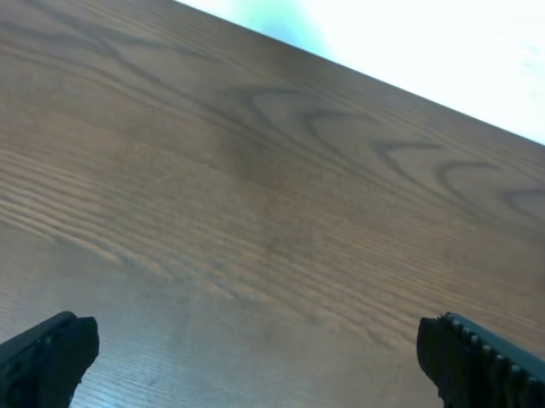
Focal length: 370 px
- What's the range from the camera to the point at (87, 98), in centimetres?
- about 44.6 centimetres
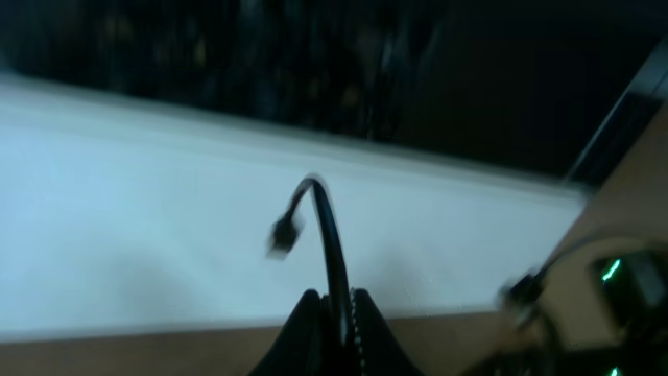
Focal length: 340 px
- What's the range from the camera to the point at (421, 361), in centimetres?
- about 70.9 centimetres
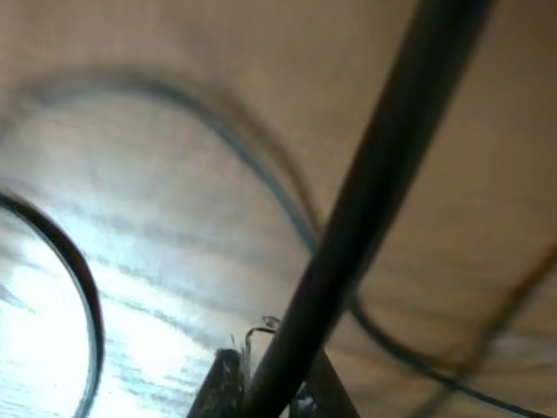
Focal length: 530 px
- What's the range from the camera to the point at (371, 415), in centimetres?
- about 25.6 centimetres
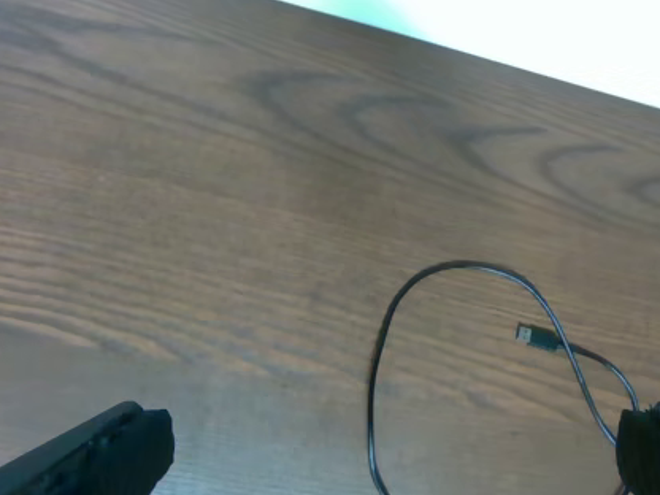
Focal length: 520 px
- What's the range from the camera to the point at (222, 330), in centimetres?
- about 43.7 centimetres
